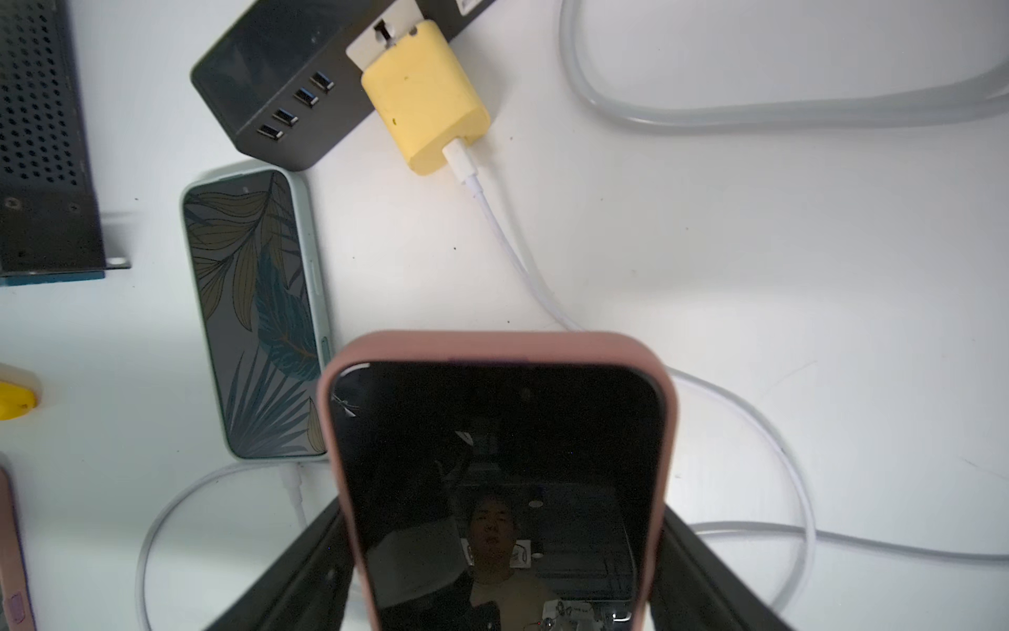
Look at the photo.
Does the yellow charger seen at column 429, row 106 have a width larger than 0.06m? No.
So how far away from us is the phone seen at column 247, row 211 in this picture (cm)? 19cm.
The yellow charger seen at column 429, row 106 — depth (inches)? 6in.
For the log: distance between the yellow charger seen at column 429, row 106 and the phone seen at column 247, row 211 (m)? 0.11m.
